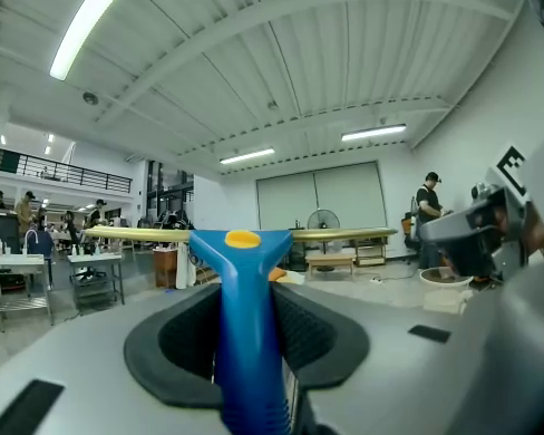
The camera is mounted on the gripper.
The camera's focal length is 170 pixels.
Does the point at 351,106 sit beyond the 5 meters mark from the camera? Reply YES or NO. NO
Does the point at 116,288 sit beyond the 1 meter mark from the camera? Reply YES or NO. YES
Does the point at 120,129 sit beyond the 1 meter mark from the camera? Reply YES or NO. YES
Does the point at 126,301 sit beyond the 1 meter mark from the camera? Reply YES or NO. YES
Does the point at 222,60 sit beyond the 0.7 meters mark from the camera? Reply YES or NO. YES
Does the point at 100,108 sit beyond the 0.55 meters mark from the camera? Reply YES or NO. YES
